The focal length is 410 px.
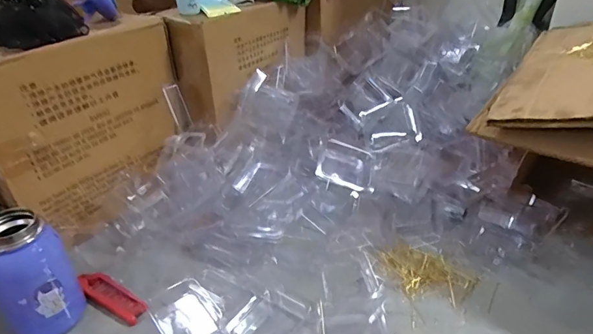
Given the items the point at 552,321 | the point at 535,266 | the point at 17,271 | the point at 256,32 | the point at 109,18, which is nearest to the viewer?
the point at 17,271

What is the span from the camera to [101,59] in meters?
0.558

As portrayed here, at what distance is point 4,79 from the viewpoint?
0.463 meters

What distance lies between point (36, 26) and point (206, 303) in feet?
1.267

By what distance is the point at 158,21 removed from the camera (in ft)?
2.015

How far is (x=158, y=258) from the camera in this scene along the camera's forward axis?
56.1 cm

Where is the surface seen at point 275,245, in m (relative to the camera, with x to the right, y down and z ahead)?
(-0.028, 0.105, 0.549)

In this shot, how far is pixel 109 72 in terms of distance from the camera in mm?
574

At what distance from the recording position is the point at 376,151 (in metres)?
0.665

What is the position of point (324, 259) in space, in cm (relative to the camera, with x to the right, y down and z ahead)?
(3.8, 12.5, 55.2)

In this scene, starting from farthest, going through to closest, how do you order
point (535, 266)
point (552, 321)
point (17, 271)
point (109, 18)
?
point (109, 18) → point (535, 266) → point (552, 321) → point (17, 271)

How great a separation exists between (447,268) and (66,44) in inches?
22.16

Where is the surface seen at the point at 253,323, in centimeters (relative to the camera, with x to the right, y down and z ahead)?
(-4.9, 17.9, 46.7)

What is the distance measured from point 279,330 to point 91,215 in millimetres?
335

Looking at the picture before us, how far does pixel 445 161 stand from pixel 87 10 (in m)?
0.568

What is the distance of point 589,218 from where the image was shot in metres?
0.589

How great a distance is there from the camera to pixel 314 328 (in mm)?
465

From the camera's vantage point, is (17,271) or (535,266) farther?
(535,266)

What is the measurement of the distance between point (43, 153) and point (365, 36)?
0.565m

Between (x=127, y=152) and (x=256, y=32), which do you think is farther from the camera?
(x=256, y=32)

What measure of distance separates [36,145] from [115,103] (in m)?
0.123

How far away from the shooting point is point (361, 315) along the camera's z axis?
0.482 m

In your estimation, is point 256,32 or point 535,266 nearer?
point 535,266
